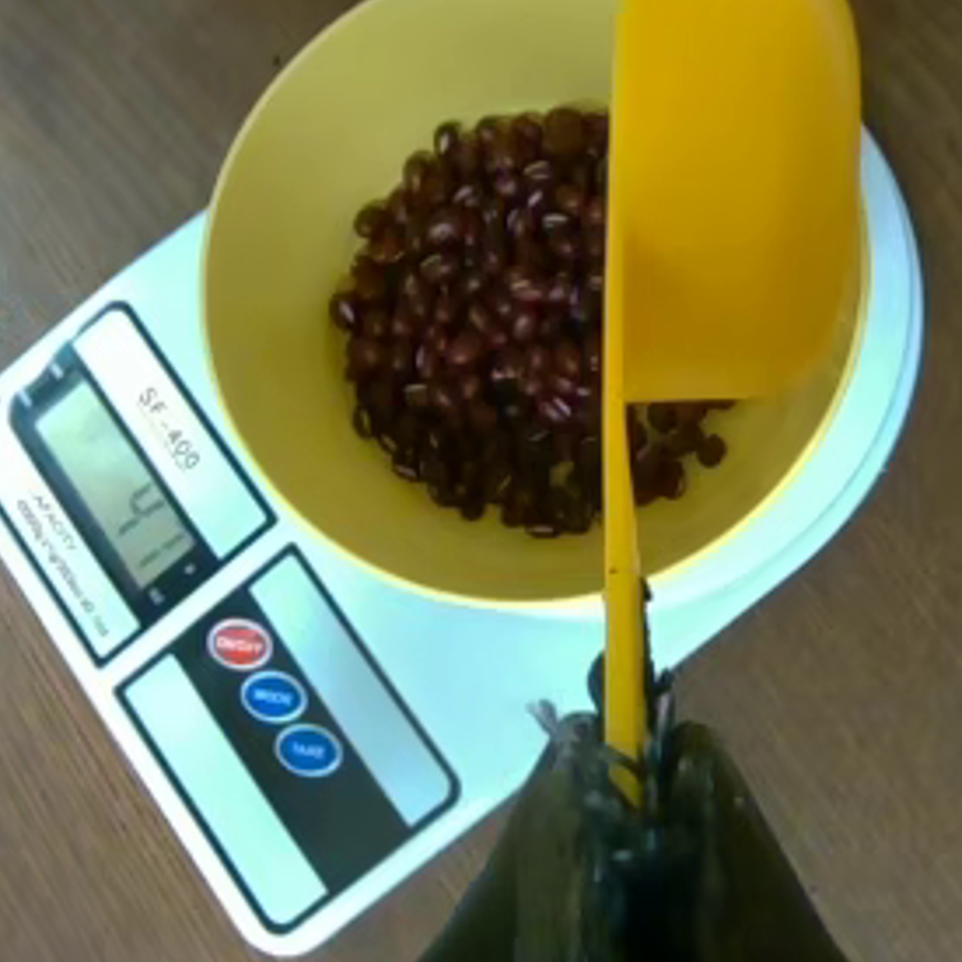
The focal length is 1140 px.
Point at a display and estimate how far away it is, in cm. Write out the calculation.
Pixel: (124, 501)
Opposite edges: (59, 400), (170, 569)
Apparent size = sqrt((170 - 59)^2 + (569 - 400)^2) = 202 px
Actual size: about 5.0 cm
Distance = focal length * actual size / apparent size = 1140 * 5.0 / 202 = 28.2 cm
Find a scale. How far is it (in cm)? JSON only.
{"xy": [309, 697], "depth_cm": 25.3}
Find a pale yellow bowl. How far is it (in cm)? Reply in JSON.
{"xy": [474, 43], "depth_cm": 22.8}
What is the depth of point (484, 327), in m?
0.231
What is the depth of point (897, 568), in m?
0.269
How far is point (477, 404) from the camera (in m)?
0.230
